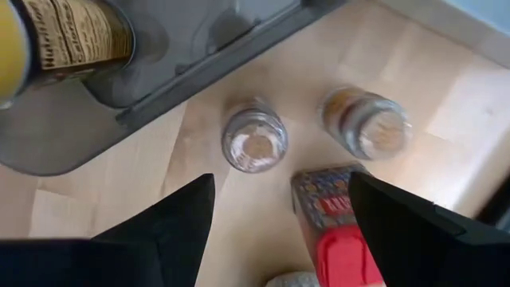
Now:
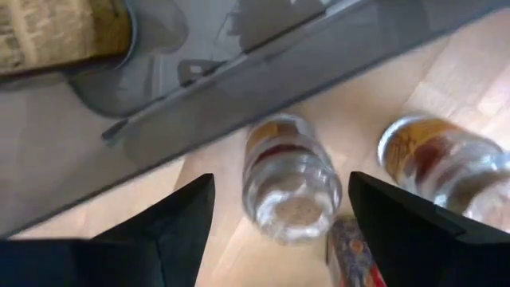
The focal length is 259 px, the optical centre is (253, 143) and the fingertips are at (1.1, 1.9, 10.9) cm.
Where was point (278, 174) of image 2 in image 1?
[243, 124]
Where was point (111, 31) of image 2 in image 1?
[121, 41]
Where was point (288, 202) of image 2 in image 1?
[250, 140]
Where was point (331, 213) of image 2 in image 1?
[280, 148]
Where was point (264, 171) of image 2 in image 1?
[234, 124]
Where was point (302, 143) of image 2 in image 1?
[258, 107]
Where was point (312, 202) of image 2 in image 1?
[266, 139]
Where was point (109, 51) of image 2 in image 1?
[120, 55]
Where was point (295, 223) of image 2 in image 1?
[257, 155]
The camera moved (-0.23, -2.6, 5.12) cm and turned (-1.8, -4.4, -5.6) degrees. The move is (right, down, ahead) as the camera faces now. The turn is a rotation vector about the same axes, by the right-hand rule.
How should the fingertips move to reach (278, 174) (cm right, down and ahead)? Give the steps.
Same point in image 1: (243, 124)
Lens distortion: small
With the camera's turn undone = (243, 124) rotated by (1.8, 4.4, 5.6) degrees = (265, 116)
Shift in y = 116 - 174 = -58 px
Pixels from centre = 116 - 143 = -27 px
Depth = (focal length * move down - pixels from centre * move ahead) / shift = (259 * (-2.6) - (-27) * 5.12) / (-58) = (-673.4 - (-138.24)) / (-58) = -535.16 / (-58) = 9.2 cm
Right of the camera = (x - centre x) * depth / focal length = (278 - 253) * 9.2 / 259 = 0.9 cm
Down from the camera = (y - centre y) * depth / focal length = (174 - 143) * 9.2 / 259 = 1.1 cm
Offset = (right, down, depth) - fingertips = (0.9, 1.1, 9.2) - (1.1, 1.9, 10.9) = (-0.2, -0.8, -1.7) cm
Between the fingers? maybe
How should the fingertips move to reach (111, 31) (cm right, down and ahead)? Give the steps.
Same point in image 1: (121, 41)
Lens distortion: small
With the camera's turn undone = (121, 41) rotated by (1.8, 4.4, 5.6) degrees = (154, 24)
Shift in x = 154 - 111 = 43 px
Pixels from centre = 154 - 253 = -99 px
Depth = (focal length * move right - pixels from centre * move ahead) / shift = (259 * (-0.23) - (-99) * 5.12) / 43 = (-59.57 - (-506.88)) / 43 = 447.31 / 43 = 10.4 cm
Right of the camera = (x - centre x) * depth / focal length = (111 - 253) * 10.4 / 259 = -5.7 cm
Down from the camera = (y - centre y) * depth / focal length = (31 - 143) * 10.4 / 259 = -4.5 cm
Offset = (right, down, depth) - fingertips = (-5.7, -4.5, 10.4) - (1.1, 1.9, 10.9) = (-6.8, -6.4, -0.5) cm
Between the fingers? no
